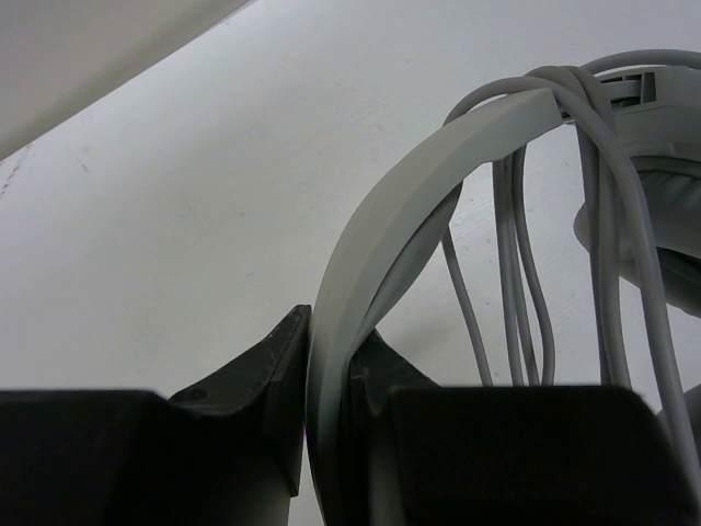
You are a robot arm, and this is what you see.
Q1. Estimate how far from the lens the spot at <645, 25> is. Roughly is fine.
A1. About 44 centimeters.

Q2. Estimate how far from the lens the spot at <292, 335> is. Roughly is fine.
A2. About 11 centimeters.

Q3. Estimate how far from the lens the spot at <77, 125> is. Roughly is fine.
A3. About 48 centimeters.

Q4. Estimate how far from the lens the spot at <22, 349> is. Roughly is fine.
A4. About 45 centimeters.

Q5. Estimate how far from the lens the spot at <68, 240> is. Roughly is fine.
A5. About 46 centimeters.

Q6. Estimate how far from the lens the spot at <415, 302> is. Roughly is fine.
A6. About 42 centimeters.

